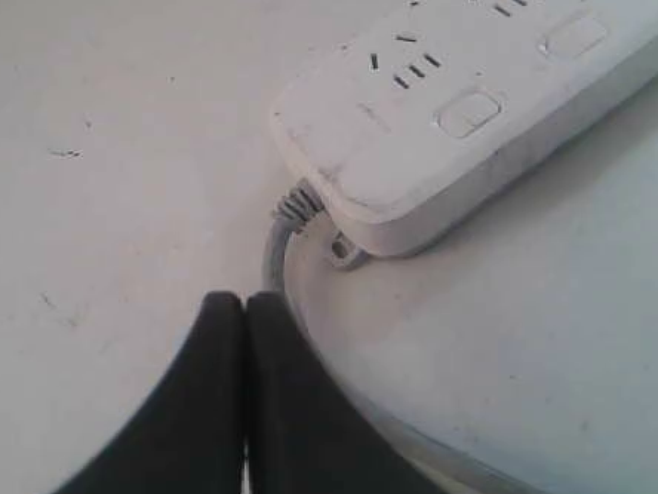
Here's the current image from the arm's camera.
(1) Figure out the distance from the fingertips to the power strip. Use inches. Reply in plain English.
Solution: About 5.7 inches straight-line.
